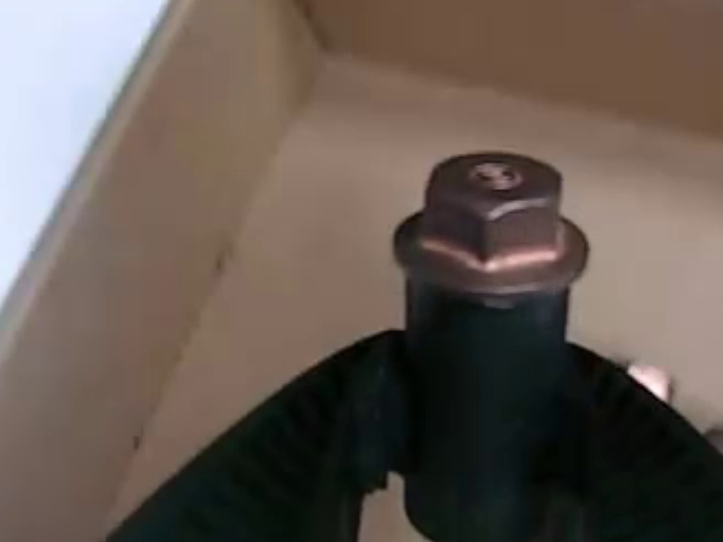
The distance from the camera to the copper bolt at (494, 239) comes out to 4.6 inches.
Between the black sleeve at (483, 382) and the copper bolt at (494, 239), the distance is 0.8 inches.
The estimated depth of the black sleeve at (483, 382) from the camera is 4.9 inches.
The depth of the spot at (653, 60) is 7.9 inches.
